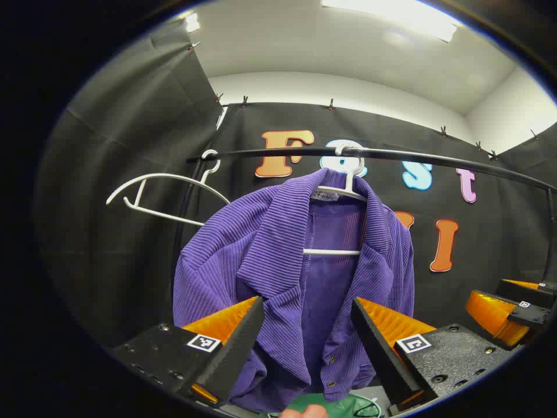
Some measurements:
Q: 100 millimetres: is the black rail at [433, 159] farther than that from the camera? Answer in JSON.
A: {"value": true}
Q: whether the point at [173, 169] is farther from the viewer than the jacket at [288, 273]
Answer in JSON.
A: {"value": true}
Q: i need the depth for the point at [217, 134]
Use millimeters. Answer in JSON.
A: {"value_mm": 1011}
